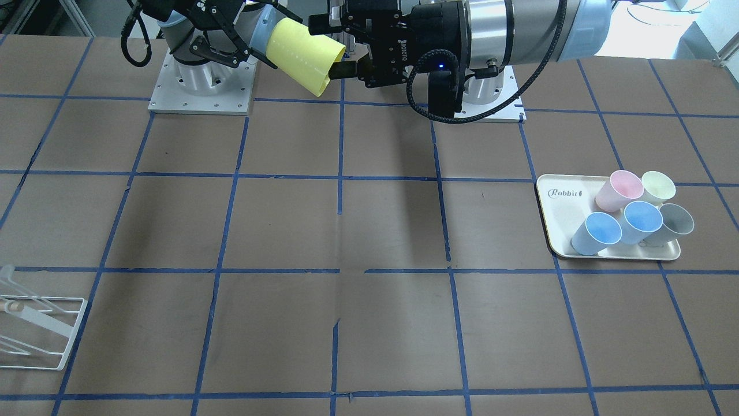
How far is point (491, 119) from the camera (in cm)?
108.5
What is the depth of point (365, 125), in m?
1.052
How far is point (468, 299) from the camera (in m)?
0.832
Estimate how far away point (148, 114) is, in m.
1.038
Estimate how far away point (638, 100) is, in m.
1.150
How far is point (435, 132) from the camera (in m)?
1.054
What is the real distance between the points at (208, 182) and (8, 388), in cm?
51.7
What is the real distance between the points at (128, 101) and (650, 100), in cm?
143.8
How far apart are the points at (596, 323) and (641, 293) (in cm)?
13.6
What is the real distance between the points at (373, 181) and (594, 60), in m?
0.818
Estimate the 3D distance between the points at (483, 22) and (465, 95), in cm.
67.4
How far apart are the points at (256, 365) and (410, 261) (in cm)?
36.8
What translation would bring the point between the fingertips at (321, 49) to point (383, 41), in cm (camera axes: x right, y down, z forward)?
7.5, 0.7, -4.1
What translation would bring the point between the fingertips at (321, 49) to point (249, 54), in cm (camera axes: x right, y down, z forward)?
-9.6, -0.3, 2.2
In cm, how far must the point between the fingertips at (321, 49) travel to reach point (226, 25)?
11.7
